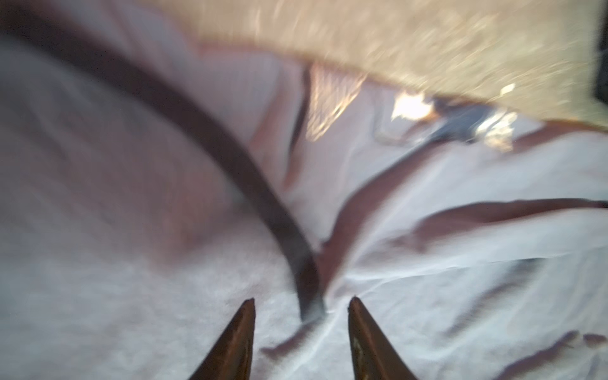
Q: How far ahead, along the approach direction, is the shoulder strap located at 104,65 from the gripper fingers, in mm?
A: 67
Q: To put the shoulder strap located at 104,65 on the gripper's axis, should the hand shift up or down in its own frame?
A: up
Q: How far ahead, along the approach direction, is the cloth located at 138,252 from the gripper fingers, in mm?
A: 32
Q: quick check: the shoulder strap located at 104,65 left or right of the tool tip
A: left
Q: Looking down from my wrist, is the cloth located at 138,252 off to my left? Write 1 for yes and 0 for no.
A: 1
